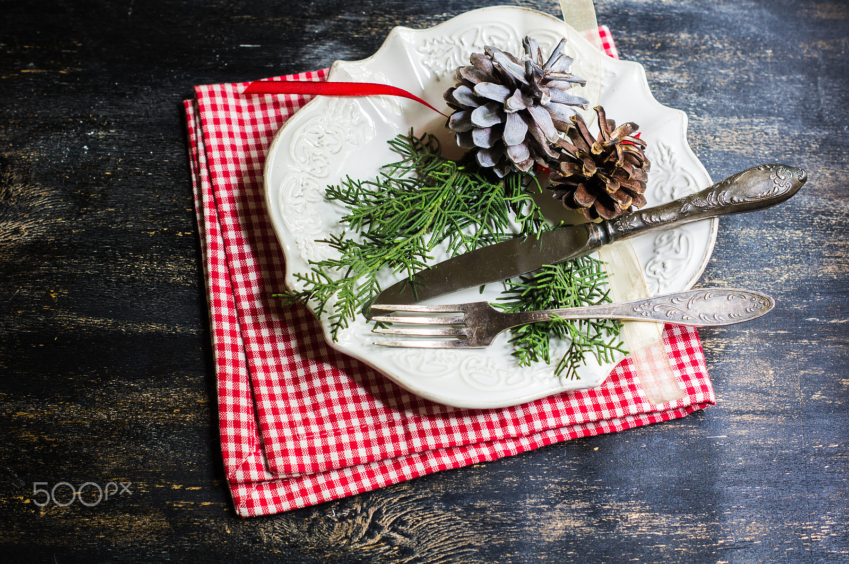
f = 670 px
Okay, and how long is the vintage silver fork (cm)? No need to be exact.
19 cm.

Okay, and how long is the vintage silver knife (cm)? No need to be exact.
22 cm.

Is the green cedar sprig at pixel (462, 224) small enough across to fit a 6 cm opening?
No.

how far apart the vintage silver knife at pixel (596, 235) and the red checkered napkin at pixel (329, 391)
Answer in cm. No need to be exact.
15 cm.

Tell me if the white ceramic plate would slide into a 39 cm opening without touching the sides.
Yes.

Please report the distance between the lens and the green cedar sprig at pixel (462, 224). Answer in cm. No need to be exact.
33 cm.

